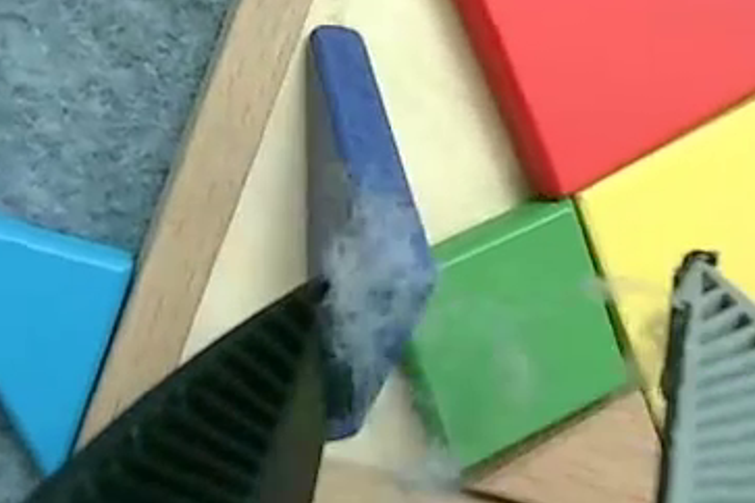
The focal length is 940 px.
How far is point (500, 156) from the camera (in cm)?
16.2
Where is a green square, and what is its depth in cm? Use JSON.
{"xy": [516, 325], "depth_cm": 15.6}
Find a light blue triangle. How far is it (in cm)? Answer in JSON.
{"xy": [17, 294], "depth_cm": 13.0}
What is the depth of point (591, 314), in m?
0.161
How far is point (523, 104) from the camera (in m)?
0.156
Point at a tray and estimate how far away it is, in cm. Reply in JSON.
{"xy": [258, 3], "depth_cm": 14.0}
